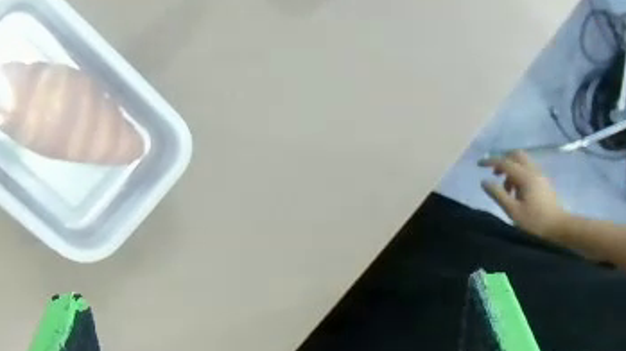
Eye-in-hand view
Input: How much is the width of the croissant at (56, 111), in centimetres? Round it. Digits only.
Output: 7
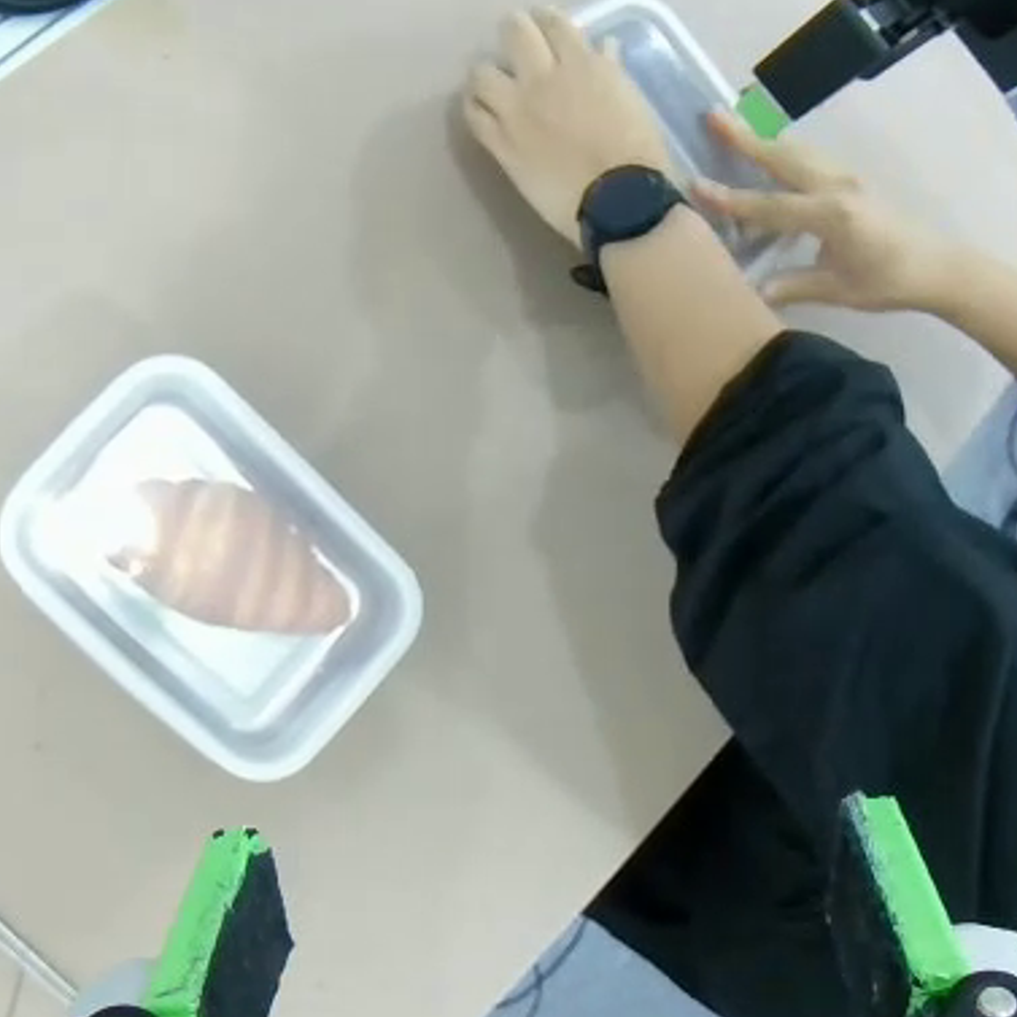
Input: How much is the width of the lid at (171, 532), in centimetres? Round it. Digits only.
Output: 14
